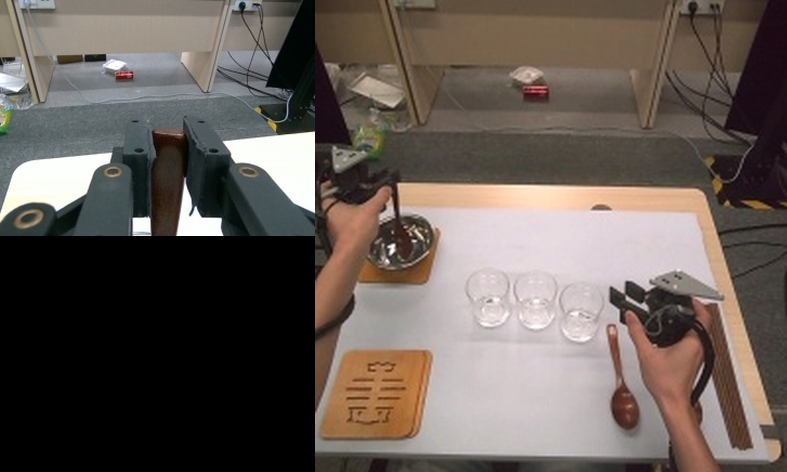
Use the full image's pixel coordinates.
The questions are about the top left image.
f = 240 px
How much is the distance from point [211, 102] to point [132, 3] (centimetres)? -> 84.6 cm
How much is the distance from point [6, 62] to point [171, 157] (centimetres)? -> 210.9 cm
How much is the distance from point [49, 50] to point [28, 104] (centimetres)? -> 40.4 cm
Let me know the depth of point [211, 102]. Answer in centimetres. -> 170.3 cm
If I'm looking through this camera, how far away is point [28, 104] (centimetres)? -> 150.2 cm
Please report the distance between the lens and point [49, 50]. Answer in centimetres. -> 135.0 cm
